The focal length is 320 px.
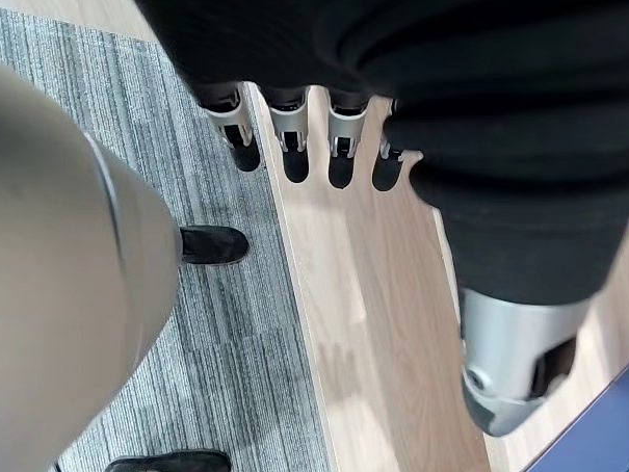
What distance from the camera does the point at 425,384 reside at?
56.0 centimetres

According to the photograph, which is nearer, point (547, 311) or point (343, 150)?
point (547, 311)

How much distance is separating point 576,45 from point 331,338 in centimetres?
53.0

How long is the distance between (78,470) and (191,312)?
0.930 ft

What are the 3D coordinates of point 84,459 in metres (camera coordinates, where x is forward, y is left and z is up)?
(0.481, 0.352, -0.342)

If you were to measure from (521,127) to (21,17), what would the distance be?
2.527 ft

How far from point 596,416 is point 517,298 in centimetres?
20.5

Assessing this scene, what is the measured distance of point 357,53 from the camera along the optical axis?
5.9 centimetres

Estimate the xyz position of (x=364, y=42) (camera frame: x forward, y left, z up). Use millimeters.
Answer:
(56, -8, 32)

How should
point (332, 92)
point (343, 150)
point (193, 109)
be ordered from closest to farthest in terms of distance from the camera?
point (332, 92)
point (343, 150)
point (193, 109)

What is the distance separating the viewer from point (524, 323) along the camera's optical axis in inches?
2.47

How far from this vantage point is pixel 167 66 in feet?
1.949

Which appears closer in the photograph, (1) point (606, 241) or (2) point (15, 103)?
(1) point (606, 241)

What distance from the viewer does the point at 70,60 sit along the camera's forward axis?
0.558 metres

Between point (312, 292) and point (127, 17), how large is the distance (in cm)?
49.8

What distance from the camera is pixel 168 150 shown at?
1.900ft

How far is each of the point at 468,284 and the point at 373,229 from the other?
1.693 ft

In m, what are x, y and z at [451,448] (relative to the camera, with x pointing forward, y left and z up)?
(0.554, -0.244, -0.377)

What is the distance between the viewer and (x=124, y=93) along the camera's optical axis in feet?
1.879

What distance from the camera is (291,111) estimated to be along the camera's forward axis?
0.149 meters

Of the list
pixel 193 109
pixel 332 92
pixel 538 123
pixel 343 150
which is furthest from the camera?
pixel 193 109

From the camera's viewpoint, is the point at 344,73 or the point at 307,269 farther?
the point at 307,269

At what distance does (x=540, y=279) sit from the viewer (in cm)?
5.6
